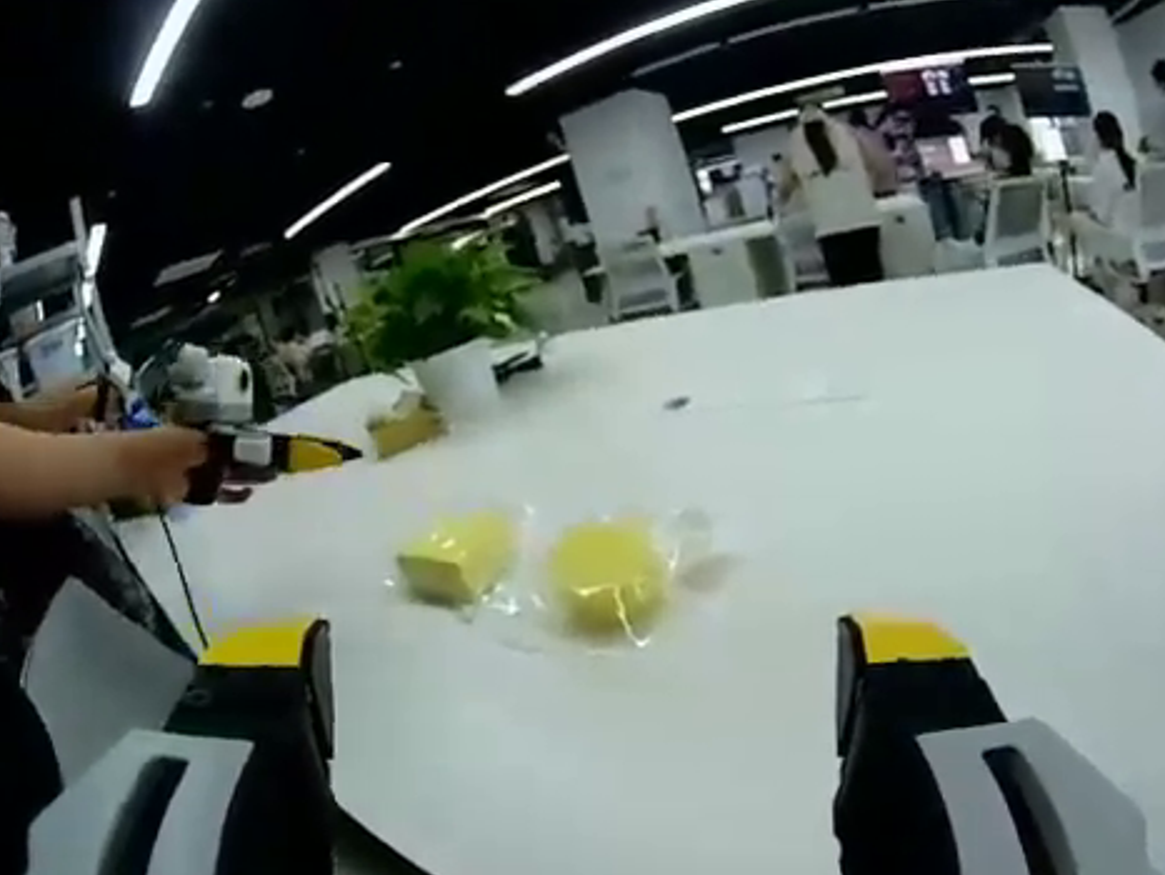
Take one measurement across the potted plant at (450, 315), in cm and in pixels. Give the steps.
True size ≈ 27.5 cm
Endpoints: (413, 370), (498, 246)
Size in the image = sqrt((498 - 413)^2 + (370 - 246)^2) = 150 px
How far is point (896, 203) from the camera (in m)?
2.473
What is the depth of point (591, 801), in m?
0.206
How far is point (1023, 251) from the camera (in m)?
1.778
